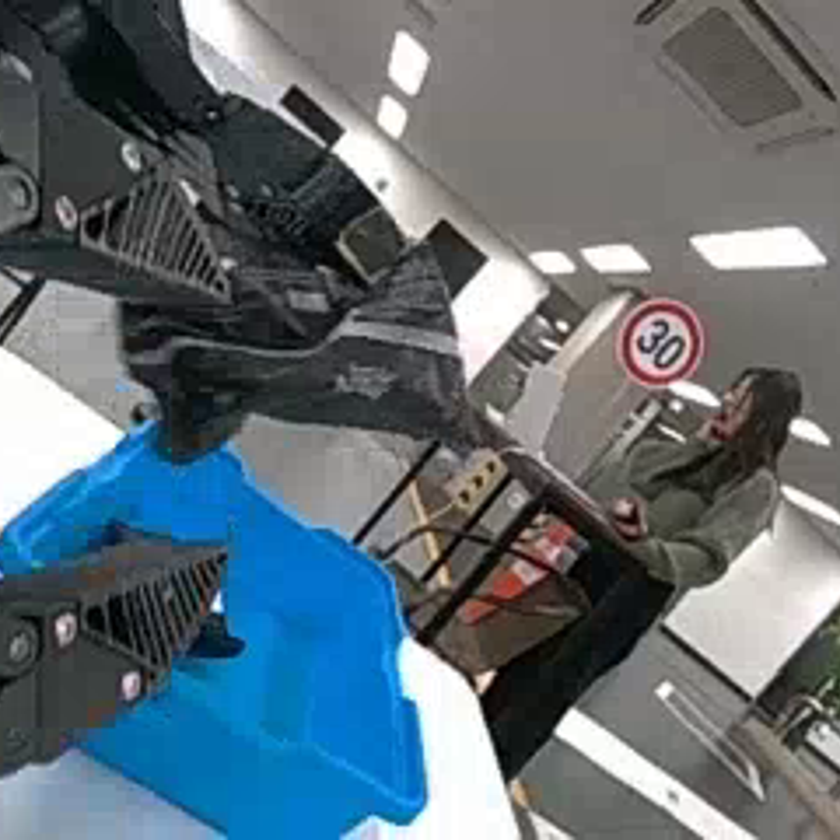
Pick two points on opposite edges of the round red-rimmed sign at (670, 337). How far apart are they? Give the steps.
Real size ≈ 45.7 cm
Endpoints: (621, 362), (699, 323)
Size in the image = √((699 - 621)² + (362 - 323)²) = 87 px
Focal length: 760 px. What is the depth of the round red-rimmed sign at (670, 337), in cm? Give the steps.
Depth = focal length · real size / size in the image = 760 · 45.7 / 87 = 399.2 cm
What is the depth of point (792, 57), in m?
2.80
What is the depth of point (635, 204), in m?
4.92
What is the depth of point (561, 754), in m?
3.46
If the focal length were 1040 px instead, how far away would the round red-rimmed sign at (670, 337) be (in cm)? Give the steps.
Depth = focal length · real size / size in the image = 1040 · 45.7 / 87 = 546.3 cm
